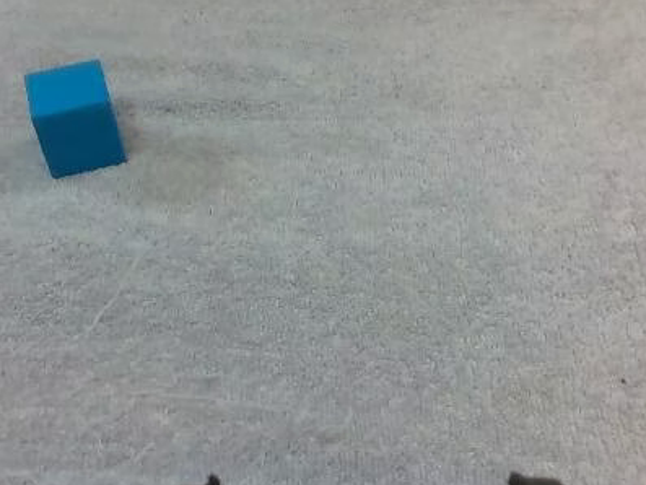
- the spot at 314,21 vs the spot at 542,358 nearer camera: the spot at 542,358
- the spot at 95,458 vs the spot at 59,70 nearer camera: the spot at 95,458
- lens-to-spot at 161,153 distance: 526 millimetres
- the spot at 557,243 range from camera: 460 millimetres
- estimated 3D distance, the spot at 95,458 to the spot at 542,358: 186 millimetres
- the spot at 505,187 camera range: 490 millimetres
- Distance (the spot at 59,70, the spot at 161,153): 67 millimetres
